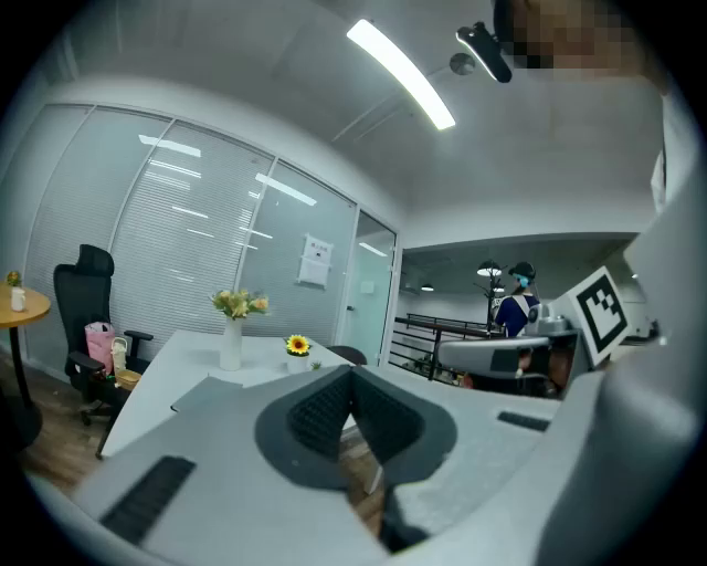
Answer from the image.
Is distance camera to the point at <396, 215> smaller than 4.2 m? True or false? true
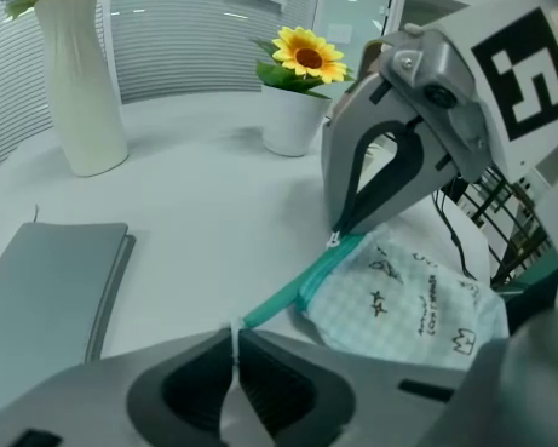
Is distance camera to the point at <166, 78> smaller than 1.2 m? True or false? true
